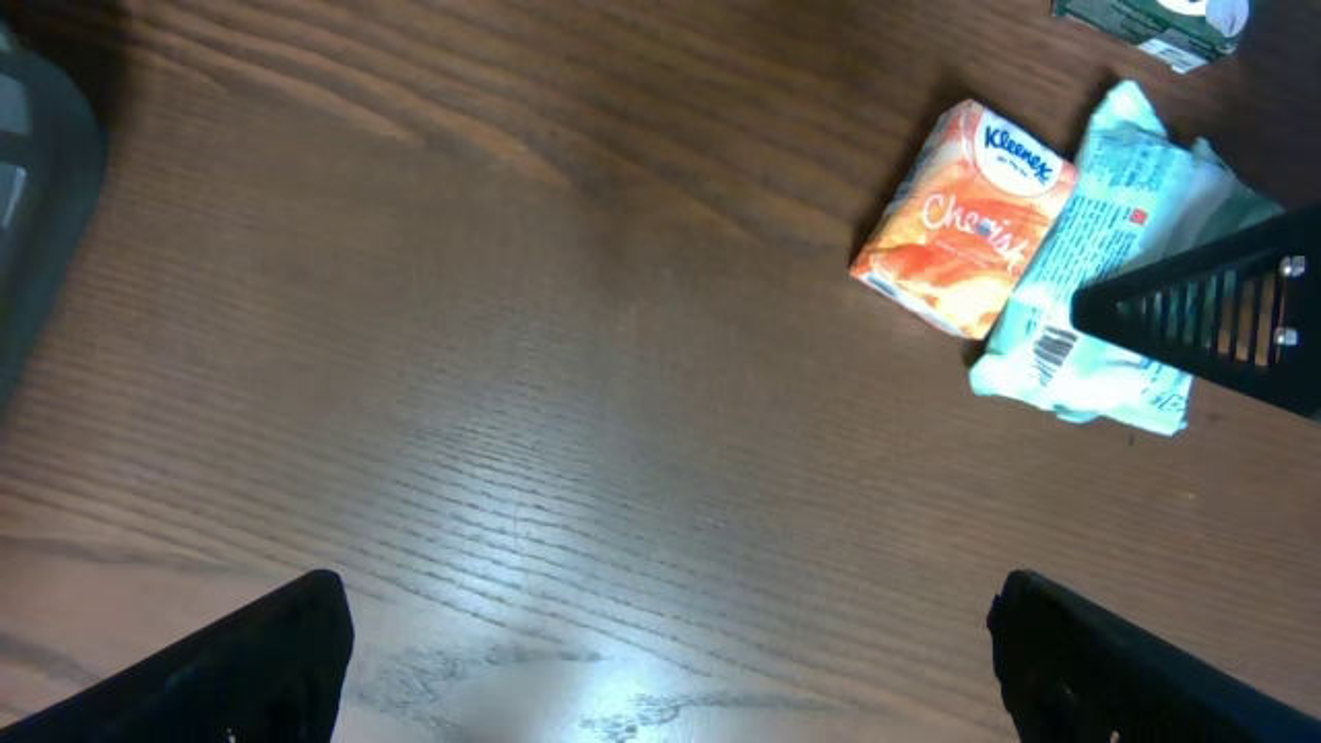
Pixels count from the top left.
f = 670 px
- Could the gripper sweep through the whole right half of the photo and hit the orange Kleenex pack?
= yes
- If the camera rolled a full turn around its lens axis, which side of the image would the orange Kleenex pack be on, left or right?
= right
